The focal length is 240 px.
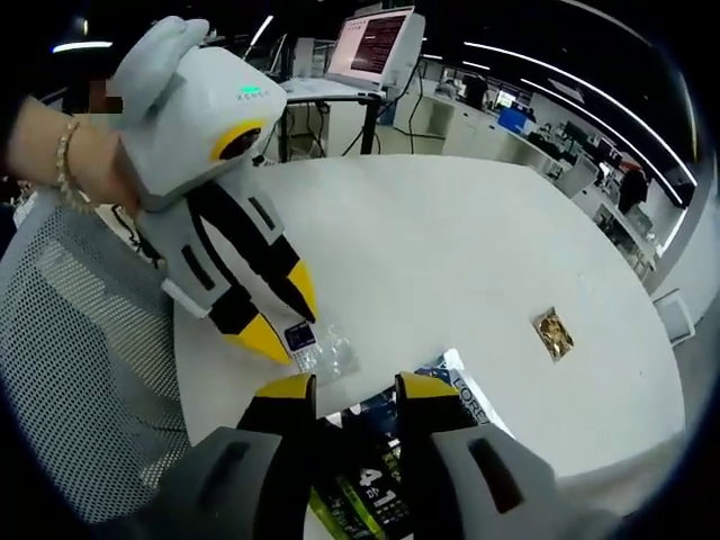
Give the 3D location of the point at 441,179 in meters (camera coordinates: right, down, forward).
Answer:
(0.174, -0.186, 0.438)

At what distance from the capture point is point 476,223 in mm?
344

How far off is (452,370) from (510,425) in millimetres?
83

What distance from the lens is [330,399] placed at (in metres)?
0.157

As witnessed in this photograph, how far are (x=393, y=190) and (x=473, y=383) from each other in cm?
30.8

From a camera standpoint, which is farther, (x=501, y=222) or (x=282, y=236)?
(x=501, y=222)

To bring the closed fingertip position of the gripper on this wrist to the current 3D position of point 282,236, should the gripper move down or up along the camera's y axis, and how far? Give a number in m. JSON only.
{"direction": "up", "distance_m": 0.079}

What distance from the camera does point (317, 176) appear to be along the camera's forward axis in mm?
378

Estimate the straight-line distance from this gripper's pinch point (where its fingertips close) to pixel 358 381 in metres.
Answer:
0.052

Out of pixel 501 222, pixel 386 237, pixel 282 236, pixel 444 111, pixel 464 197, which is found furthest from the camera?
pixel 444 111

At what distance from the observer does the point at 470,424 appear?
0.198ft

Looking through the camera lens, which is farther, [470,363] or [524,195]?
[524,195]

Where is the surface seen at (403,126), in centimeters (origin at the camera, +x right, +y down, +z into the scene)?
(72.2, -221.1, 311.8)

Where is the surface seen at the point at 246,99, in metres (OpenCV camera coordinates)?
(-0.041, -0.064, 0.065)

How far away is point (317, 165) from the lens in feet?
1.339

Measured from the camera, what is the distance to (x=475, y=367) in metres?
0.184

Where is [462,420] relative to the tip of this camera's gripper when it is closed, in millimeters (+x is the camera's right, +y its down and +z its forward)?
(25, -5, -64)

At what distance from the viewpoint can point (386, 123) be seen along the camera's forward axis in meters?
3.269

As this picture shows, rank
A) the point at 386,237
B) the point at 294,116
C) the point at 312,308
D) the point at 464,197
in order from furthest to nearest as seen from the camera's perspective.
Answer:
the point at 294,116 > the point at 464,197 > the point at 386,237 > the point at 312,308

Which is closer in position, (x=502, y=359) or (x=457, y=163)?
(x=502, y=359)

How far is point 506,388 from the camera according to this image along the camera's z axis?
169 millimetres

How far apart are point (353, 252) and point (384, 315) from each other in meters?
0.084

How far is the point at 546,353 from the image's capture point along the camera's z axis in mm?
194

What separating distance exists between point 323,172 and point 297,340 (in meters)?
0.306

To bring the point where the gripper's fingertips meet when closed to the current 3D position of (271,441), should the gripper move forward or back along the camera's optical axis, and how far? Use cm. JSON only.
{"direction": "back", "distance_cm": 7.4}

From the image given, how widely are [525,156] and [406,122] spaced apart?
1840 millimetres

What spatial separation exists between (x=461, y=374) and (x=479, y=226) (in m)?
0.250
